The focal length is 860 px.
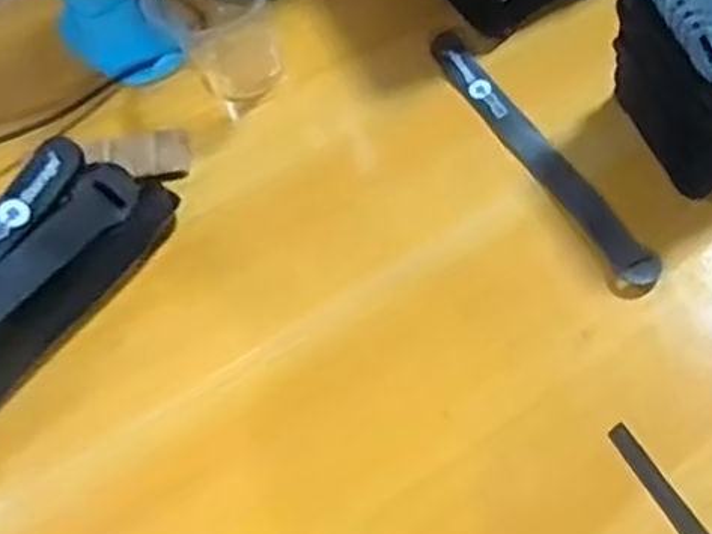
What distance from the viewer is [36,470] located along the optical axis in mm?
468

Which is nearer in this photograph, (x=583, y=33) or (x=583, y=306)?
(x=583, y=306)

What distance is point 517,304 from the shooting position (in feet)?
1.435

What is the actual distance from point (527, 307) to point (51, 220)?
0.774 ft

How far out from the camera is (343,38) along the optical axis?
0.559 metres

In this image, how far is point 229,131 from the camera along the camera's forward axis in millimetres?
540

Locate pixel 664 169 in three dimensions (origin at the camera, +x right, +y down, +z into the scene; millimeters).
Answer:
(173, -56, 462)

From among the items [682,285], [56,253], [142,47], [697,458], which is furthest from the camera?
[142,47]

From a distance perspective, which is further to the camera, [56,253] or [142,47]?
[142,47]

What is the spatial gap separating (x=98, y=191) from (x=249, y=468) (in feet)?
0.527

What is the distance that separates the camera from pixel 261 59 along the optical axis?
21.94 inches

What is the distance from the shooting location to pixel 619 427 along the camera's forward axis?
403 mm

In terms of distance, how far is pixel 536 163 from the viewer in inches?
18.98

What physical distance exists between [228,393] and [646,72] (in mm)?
273

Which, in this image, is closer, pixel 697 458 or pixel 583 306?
pixel 697 458

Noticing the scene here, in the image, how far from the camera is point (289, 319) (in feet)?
1.546

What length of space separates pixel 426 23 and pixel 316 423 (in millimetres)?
260

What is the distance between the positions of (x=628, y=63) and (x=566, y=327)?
0.151 meters

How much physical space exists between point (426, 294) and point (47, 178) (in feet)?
0.641

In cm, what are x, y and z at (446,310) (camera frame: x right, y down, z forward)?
(4.7, 2.2, 44.6)

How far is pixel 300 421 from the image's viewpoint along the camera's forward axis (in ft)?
1.473

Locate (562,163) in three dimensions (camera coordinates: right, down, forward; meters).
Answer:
(0.116, -0.059, 0.476)

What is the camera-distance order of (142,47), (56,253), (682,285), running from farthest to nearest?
(142,47)
(56,253)
(682,285)
